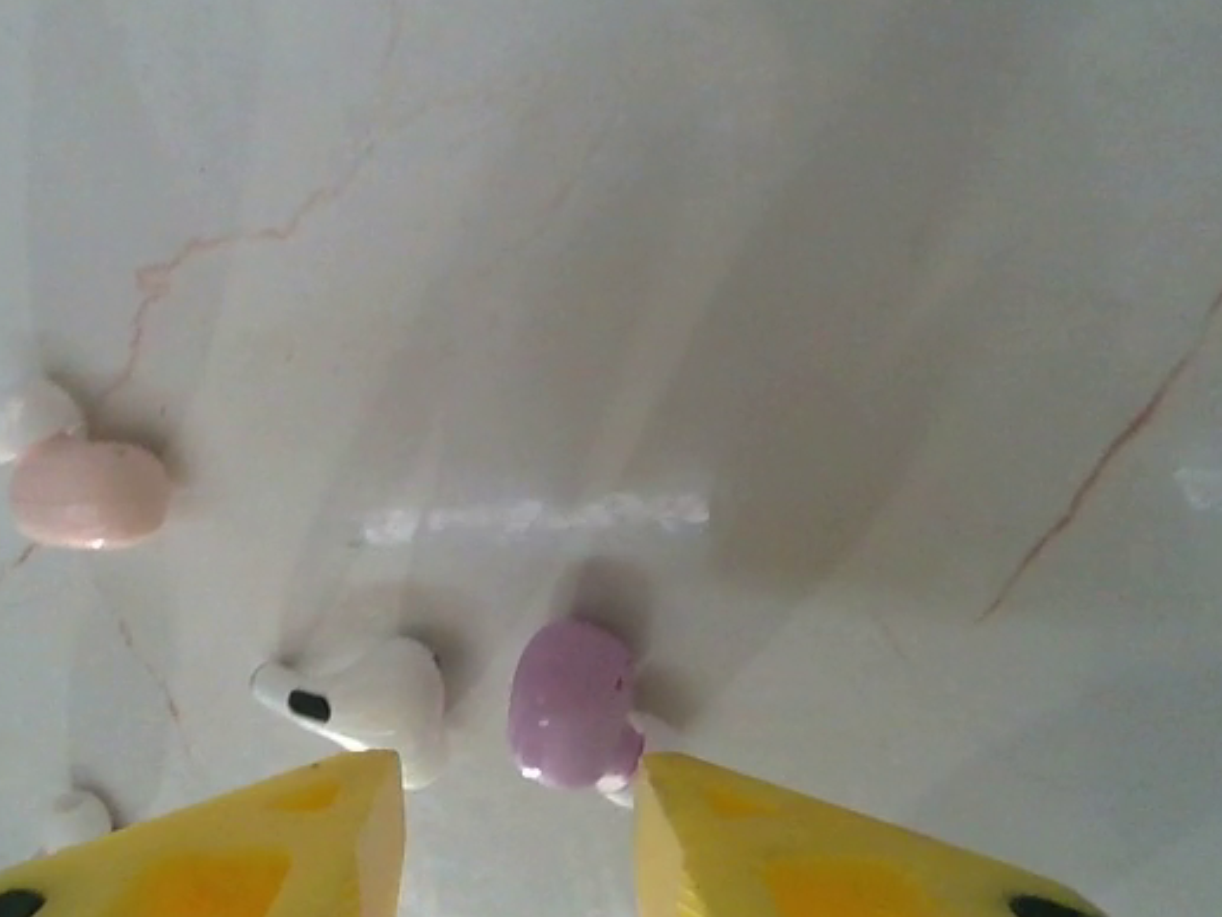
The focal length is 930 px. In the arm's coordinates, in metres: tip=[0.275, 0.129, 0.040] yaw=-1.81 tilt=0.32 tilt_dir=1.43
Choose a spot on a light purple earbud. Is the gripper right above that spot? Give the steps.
Light purple earbud: pixel (570, 733)
Spot straight below the gripper: (569, 675)
Offset right in the picture: about 0.000 m
Offset up in the picture: about -0.006 m
Picture right, in the arm's axes = (cos(yaw), sin(yaw)) = (cos(-1.81), sin(-1.81)) = (-0.237, -0.972)
Picture up, in the arm's axes = (-sin(yaw), cos(yaw)) = (0.972, -0.237)
Move = offset right * picture right + offset up * picture up = 0.000 * (-0.237, -0.972) + (-0.006) * (0.972, -0.237) = (-0.006, 0.001) m
New position = tip + move = (0.275, 0.129) + (-0.006, 0.001) = (0.269, 0.130) m
Length of the move = sqrt((-0.006)^2 + 0.001^2) = 0.006 m
Lined up (within 0.02 m)? 0.006 < 0.02, so yes
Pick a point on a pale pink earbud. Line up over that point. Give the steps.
Pale pink earbud: pixel (81, 492)
Spot straight below the gripper: (569, 675)
Offset right in the picture: about -0.064 m
Offset up in the picture: about 0.015 m
Picture right, in the arm's axes = (cos(yaw), sin(yaw)) = (cos(-1.81), sin(-1.81)) = (-0.237, -0.972)
Picture up, in the arm's axes = (-sin(yaw), cos(yaw)) = (0.972, -0.237)
Move = offset right * picture right + offset up * picture up = -0.064 * (-0.237, -0.972) + 0.015 * (0.972, -0.237) = (0.030, 0.059) m
New position = tip + move = (0.275, 0.129) + (0.030, 0.059) = (0.305, 0.188) m
Length of the move = sqrt(0.030^2 + 0.059^2) = 0.066 m
Lined up before moving (within 0.02 m)? 0.066 >= 0.02, so no
